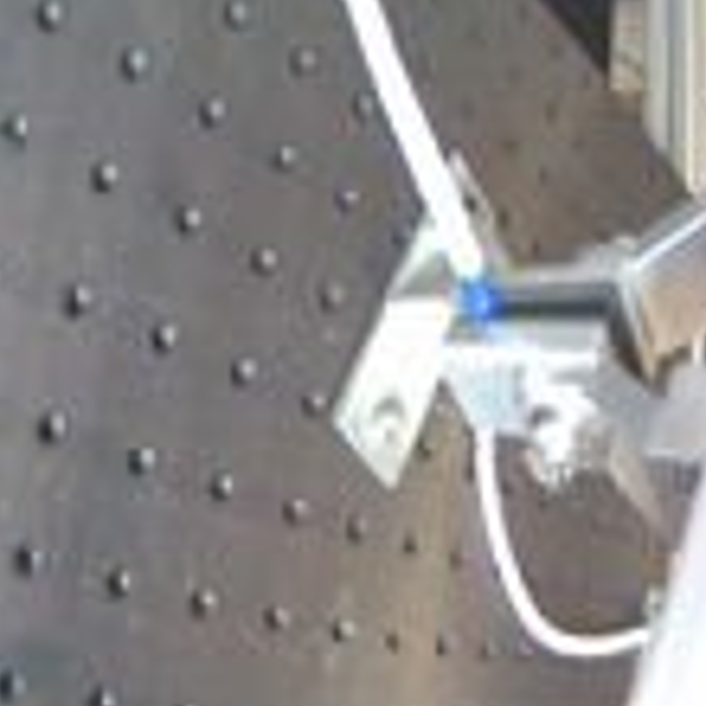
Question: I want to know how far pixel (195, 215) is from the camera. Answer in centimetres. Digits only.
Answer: 17.1

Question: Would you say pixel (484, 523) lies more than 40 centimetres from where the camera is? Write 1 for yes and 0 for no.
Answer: 0

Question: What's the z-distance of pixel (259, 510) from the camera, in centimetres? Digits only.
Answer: 18.1

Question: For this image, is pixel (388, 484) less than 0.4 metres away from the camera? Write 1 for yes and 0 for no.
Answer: 1

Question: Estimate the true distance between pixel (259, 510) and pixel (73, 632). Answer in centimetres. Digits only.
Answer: 5.6

